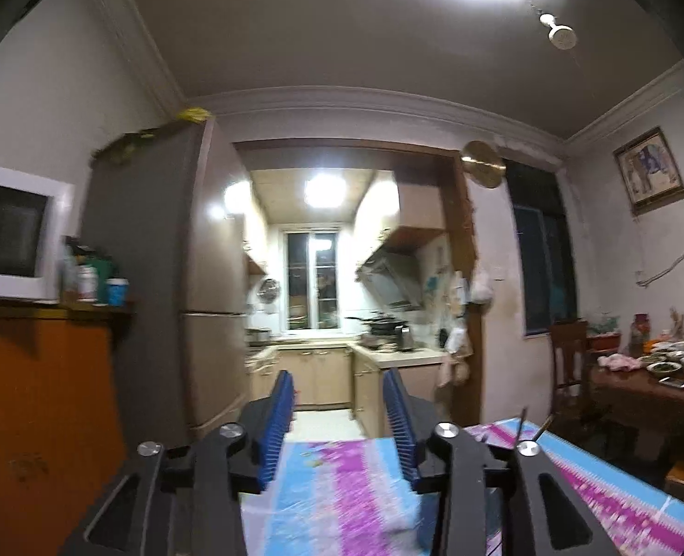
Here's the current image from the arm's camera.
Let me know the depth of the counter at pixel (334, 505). 0.40m
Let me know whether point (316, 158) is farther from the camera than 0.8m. Yes
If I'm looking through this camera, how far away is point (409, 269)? 2.50m
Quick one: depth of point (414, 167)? 1.85m
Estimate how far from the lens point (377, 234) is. 2.42m
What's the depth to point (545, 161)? 1.85m
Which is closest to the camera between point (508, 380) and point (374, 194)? Point (508, 380)
